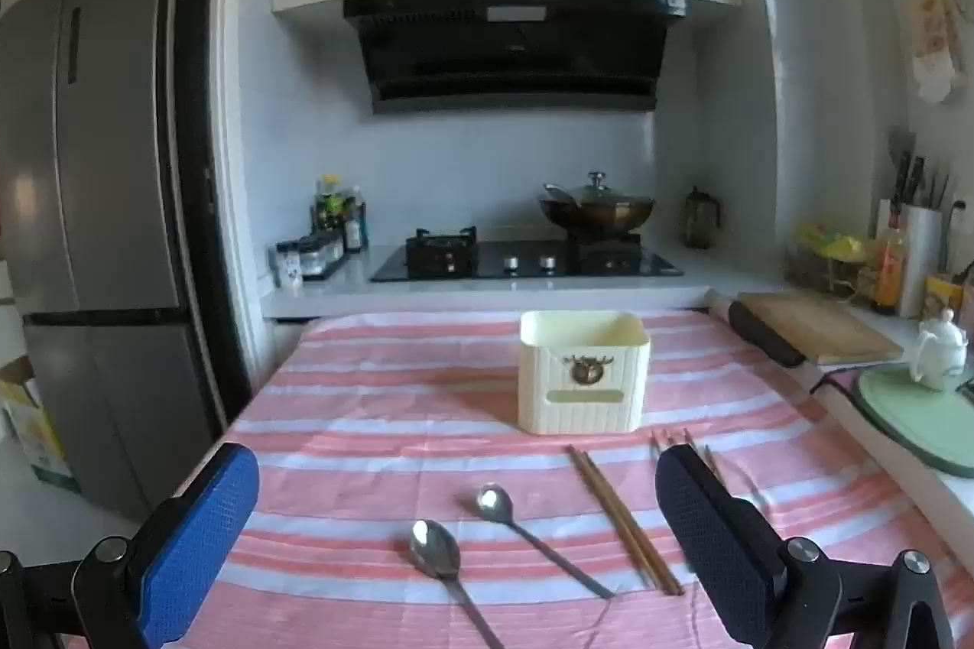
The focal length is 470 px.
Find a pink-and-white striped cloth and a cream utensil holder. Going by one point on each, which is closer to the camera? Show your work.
Pink-and-white striped cloth: pixel (384, 420), depth ≈ 63.1 cm
Cream utensil holder: pixel (584, 364), depth ≈ 54.0 cm
Comparison: 54.0 < 63.1
Closer to the camera: cream utensil holder
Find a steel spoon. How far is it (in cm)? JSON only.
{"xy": [431, 547], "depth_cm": 38.6}
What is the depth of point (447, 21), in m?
1.116
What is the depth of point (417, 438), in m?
0.590
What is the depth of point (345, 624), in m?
0.319
